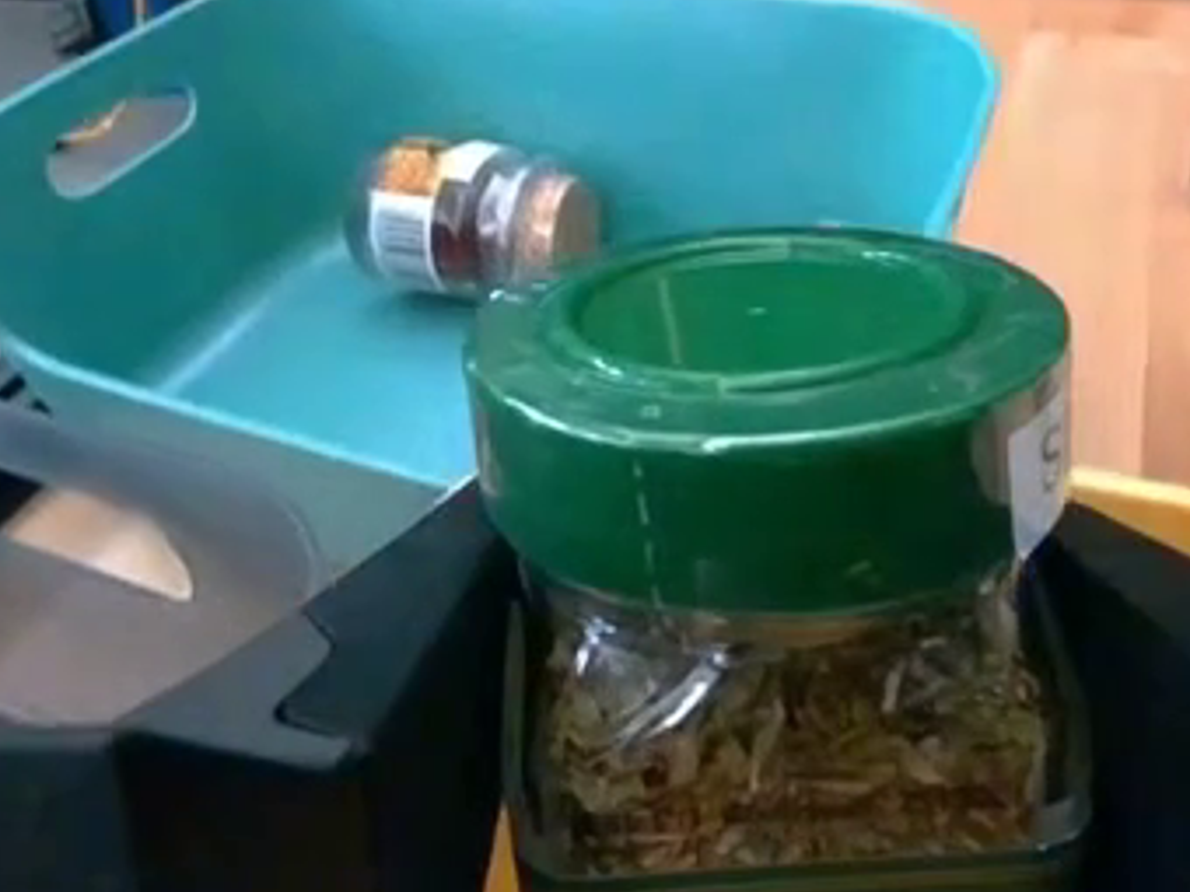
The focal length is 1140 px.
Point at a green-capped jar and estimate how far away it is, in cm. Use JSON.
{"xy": [771, 554], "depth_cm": 7.2}
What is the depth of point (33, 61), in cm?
285.3
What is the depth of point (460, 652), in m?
0.080
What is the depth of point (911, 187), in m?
0.262
